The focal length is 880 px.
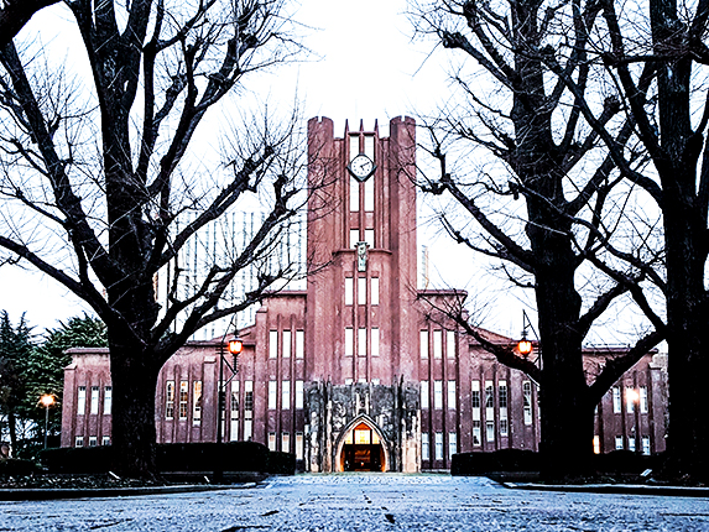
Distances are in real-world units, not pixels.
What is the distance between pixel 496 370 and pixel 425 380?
172 inches

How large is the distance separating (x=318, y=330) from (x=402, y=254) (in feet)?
22.5

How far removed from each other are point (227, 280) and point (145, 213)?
191 centimetres

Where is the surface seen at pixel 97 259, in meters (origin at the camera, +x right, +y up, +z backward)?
(-4.47, 0.12, -15.25)

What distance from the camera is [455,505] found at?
6.73 m

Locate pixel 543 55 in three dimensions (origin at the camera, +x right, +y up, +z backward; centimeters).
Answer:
(244, 271, -1129)

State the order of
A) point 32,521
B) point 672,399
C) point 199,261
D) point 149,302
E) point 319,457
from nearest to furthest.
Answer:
point 32,521
point 672,399
point 149,302
point 199,261
point 319,457

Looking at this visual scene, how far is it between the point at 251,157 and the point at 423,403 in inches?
1481

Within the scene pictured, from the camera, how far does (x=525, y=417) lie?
52.3 m

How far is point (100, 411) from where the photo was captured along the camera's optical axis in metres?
53.6

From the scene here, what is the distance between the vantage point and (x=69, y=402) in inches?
2107

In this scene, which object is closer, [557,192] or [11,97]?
[11,97]

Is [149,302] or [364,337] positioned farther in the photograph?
[364,337]

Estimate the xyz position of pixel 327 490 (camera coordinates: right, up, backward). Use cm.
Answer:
(-50, -411, -1606)

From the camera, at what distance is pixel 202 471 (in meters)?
26.5

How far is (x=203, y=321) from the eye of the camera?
16.4 metres

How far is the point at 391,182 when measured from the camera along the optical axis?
175 ft

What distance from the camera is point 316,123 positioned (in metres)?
52.5

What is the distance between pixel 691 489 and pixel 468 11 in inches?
366

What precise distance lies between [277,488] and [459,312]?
18.4 feet

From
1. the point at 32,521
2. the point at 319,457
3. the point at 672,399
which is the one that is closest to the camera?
the point at 32,521

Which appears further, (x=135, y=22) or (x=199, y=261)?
(x=199, y=261)

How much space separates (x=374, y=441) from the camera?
168 ft
